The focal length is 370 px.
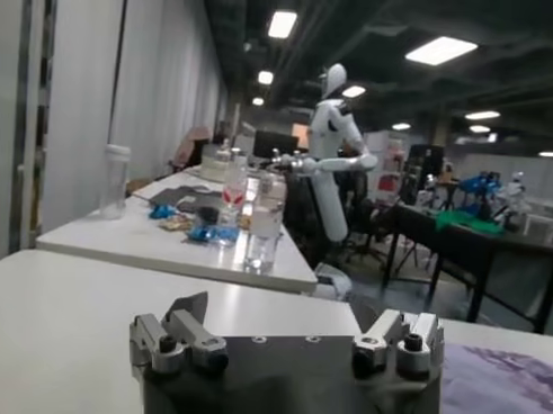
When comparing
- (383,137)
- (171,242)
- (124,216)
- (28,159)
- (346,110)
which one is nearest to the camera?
(171,242)

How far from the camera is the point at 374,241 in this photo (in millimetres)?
4513

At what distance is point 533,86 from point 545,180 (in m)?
1.839

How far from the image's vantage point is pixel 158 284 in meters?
0.611

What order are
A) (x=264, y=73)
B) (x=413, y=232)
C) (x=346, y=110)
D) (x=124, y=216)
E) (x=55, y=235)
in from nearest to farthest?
(x=55, y=235) < (x=124, y=216) < (x=346, y=110) < (x=413, y=232) < (x=264, y=73)

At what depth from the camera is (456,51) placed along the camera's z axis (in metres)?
6.108

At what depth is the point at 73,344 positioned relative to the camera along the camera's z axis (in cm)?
40.5

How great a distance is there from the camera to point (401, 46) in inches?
254.49

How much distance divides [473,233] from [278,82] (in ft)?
16.889

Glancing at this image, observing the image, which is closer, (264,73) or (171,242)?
(171,242)

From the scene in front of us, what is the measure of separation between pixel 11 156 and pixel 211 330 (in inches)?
70.43

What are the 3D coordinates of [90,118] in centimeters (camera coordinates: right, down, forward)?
(-132.6, -62.9, 257.4)

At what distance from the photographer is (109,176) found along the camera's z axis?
95.6cm

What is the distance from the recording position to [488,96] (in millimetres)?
7024

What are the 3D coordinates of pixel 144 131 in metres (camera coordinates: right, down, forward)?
(-1.403, -0.806, 3.878)

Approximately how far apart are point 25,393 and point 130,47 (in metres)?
3.337

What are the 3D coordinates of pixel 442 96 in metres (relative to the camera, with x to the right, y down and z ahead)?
(3.040, -2.040, 7.023)

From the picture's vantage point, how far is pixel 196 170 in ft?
9.050

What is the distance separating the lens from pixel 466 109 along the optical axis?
23.078 ft

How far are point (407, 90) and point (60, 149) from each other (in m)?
6.367

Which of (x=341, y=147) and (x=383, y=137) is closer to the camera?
(x=341, y=147)

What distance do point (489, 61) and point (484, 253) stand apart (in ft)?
17.873

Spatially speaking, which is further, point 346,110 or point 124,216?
point 346,110
